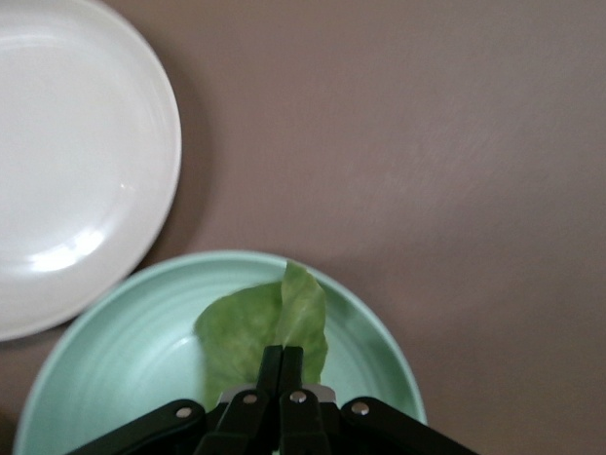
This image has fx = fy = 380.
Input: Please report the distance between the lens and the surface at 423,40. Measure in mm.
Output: about 241 millimetres
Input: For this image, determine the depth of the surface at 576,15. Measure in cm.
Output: about 24.7 centimetres
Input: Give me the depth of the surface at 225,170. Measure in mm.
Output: about 225 millimetres
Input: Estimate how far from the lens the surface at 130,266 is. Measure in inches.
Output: about 7.5 inches
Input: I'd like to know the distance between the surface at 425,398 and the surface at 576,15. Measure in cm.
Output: about 26.6 centimetres
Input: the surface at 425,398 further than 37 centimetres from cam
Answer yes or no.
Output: no
